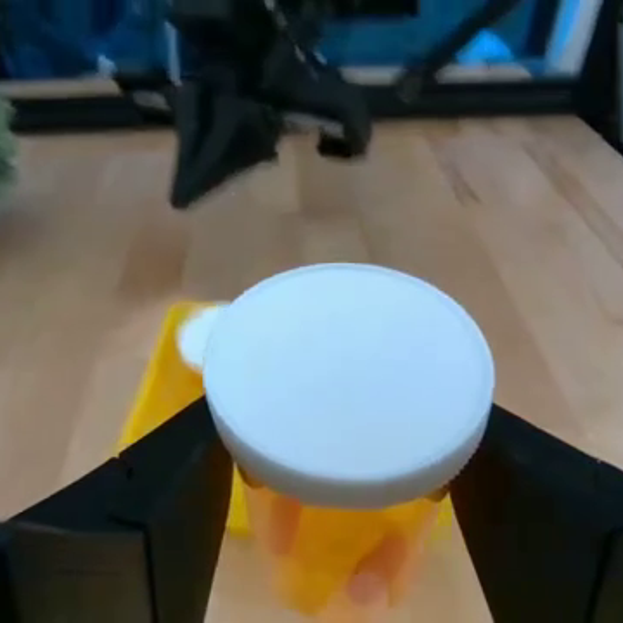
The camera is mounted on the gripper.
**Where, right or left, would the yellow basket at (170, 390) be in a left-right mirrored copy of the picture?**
Right

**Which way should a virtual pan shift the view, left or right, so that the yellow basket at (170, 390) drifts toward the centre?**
Left

